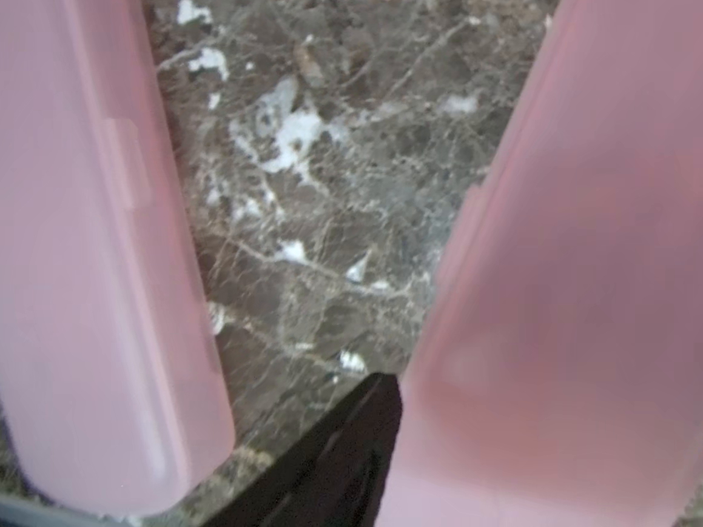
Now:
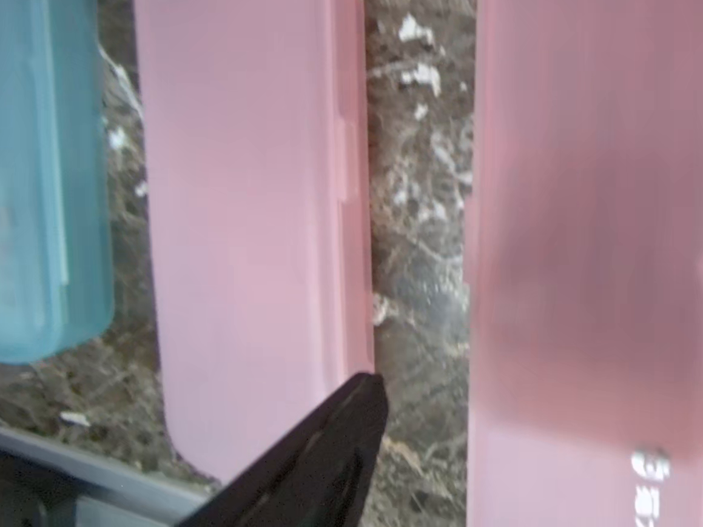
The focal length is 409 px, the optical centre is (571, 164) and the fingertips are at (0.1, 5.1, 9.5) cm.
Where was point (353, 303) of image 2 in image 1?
[177, 316]
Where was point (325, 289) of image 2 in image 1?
[129, 304]
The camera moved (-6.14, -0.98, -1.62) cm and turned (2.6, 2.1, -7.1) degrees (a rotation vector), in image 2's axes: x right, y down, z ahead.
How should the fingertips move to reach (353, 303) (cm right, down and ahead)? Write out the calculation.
Same point in image 1: (177, 316)
Lens distortion: small
With the camera's turn undone = (177, 316) rotated by (-2.6, -2.1, 7.1) degrees = (122, 290)
Shift in x = 122 - 353 = -231 px
Pixels from centre = 122 - 571 = -449 px
Depth = (focal length * move right - pixels from centre * move ahead) / shift = (409 * (-6.14) - (-449) * (-1.62)) / (-231) = (-2511.26 - 727.38) / (-231) = -3238.64 / (-231) = 14.0 cm
Right of the camera ~ -7.5 cm
Down from the camera ~ 4.5 cm
From the fingertips = (right, down, depth) - fingertips = (-7.5, 4.5, 14.0) - (0.1, 5.1, 9.5) = (-7.6, -0.6, 4.5) cm
Would closing now pinch that exact spot? no
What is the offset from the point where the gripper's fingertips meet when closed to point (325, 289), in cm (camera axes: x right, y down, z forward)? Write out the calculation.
Same point in image 1: (129, 304)
Lens distortion: small
With the camera's turn undone = (129, 304) rotated by (-2.6, -2.1, 7.1) degrees = (72, 271)
Shift in x = 72 - 325 = -253 px
Pixels from centre = 72 - 571 = -499 px
Depth = (focal length * move right - pixels from centre * move ahead) / shift = (409 * (-6.14) - (-499) * (-1.62)) / (-253) = (-2511.26 - 808.38) / (-253) = -3319.64 / (-253) = 13.1 cm
Right of the camera ~ -7.9 cm
Down from the camera ~ 3.8 cm
From the fingertips = (right, down, depth) - fingertips = (-7.9, 3.8, 13.1) - (0.1, 5.1, 9.5) = (-8.0, -1.3, 3.6) cm
Would closing now pinch that exact spot? no
